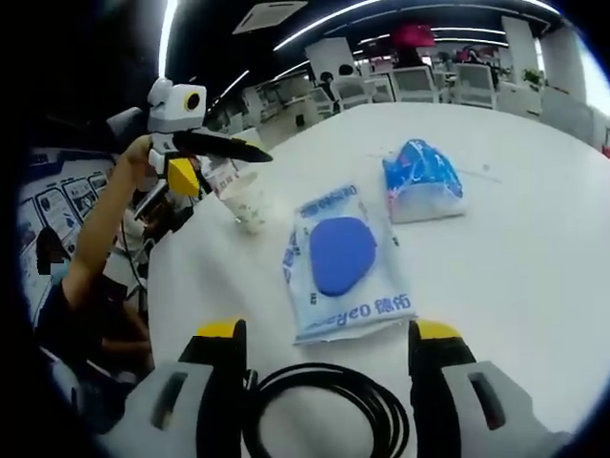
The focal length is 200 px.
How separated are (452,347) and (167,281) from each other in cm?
46.7

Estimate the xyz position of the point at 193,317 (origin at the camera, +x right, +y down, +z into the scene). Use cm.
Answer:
(-19.6, 12.5, 22.9)

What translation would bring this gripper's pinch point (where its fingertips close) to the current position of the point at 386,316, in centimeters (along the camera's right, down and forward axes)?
(3.4, 0.9, 1.2)

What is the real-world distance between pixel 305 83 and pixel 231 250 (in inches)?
204.71

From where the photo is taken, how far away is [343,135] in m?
0.57

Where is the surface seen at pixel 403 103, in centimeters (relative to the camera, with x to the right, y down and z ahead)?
(36.0, -60.2, 75.3)

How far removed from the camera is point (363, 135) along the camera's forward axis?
20.27 inches

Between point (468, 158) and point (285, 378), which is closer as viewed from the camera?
point (285, 378)

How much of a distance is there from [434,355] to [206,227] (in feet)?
1.59

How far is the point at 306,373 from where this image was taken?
0.14 meters

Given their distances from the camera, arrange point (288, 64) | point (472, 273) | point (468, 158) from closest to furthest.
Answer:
point (472, 273) < point (468, 158) < point (288, 64)

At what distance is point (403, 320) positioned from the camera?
0.14 metres

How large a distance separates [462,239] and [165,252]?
2.071 ft

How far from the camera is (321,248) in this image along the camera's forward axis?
0.763 feet

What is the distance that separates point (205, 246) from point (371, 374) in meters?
0.37

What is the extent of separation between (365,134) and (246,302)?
1.703ft

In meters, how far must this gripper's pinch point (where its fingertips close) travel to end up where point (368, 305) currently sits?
0.03

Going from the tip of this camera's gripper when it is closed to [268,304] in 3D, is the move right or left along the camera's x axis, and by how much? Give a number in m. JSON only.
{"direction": "left", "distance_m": 0.078}

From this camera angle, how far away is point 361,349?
150 mm

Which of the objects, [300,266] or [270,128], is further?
[270,128]

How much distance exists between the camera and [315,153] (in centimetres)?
51.7

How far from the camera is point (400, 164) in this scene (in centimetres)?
27.3

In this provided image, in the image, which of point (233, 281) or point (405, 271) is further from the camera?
point (233, 281)

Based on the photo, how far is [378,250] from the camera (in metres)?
0.20

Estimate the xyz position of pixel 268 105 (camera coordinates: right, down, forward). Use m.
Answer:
(-1.471, -3.206, 4.213)

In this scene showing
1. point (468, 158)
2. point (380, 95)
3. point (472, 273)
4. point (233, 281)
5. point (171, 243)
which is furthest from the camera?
point (380, 95)

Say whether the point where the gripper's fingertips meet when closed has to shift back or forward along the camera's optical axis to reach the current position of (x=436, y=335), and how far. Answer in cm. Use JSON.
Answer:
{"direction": "back", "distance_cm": 5.1}
